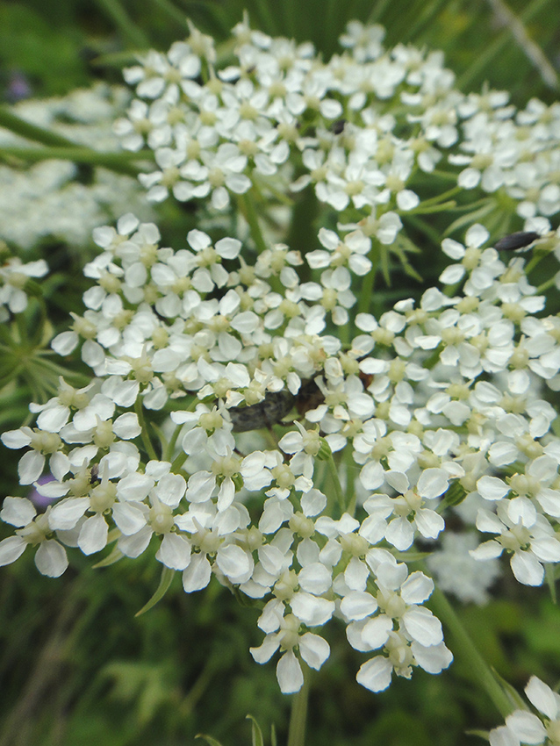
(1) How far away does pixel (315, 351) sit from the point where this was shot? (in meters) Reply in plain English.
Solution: Seen from the camera, pixel (315, 351) lies at a depth of 0.076 metres.
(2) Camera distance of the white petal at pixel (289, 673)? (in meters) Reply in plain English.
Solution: Measured from the camera, the white petal at pixel (289, 673) is 0.067 metres away.
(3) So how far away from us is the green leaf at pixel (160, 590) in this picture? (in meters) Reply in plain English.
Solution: The camera's distance to the green leaf at pixel (160, 590) comes out to 0.066 metres.
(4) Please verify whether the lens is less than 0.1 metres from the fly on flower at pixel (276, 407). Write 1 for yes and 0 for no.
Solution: 1
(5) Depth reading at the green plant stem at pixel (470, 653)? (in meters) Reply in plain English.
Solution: The camera's distance to the green plant stem at pixel (470, 653) comes out to 0.072 metres.
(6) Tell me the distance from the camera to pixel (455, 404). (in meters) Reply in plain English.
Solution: Pixel (455, 404) lies at roughly 0.075 metres from the camera.
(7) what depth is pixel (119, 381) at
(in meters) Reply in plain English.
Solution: Pixel (119, 381) sits 0.075 metres from the camera.
